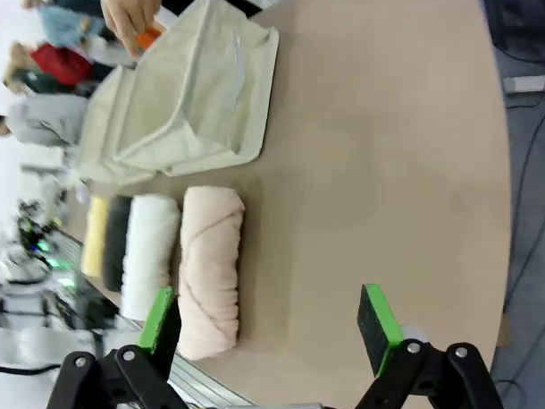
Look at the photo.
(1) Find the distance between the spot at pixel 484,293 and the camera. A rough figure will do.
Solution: 213 mm
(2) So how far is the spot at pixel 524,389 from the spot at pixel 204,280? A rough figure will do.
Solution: 1046 mm
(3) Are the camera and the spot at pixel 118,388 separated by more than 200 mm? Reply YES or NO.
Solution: NO
